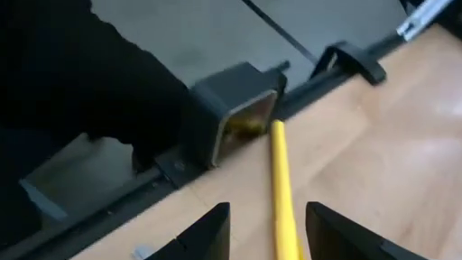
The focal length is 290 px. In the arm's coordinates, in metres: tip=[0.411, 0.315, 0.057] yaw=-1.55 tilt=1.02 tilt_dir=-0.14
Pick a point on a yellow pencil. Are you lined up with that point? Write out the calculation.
Yellow pencil: pixel (286, 224)
Spot straight below the gripper: (234, 256)
Offset right in the image ≈ 0.027 m
Offset up in the image ≈ 0.018 m
Image right, in the arm's axes = (cos(yaw), sin(yaw)) = (cos(-1.55), sin(-1.55)) = (0.021, -1.000)
Image up, in the arm's axes = (-sin(yaw), cos(yaw)) = (1.000, 0.021)
Move = offset right × image right + offset up × image up = 0.027 × (0.021, -1.000) + 0.018 × (1.000, 0.021) = (0.019, -0.027) m
Goal = tip + move = (0.411, 0.315) + (0.019, -0.027) = (0.430, 0.288) m
Distance to move = √(0.019² + (-0.027)²) = 0.033 m
Lined up (within 0.02 m)? 0.033 ≥ 0.02, so no
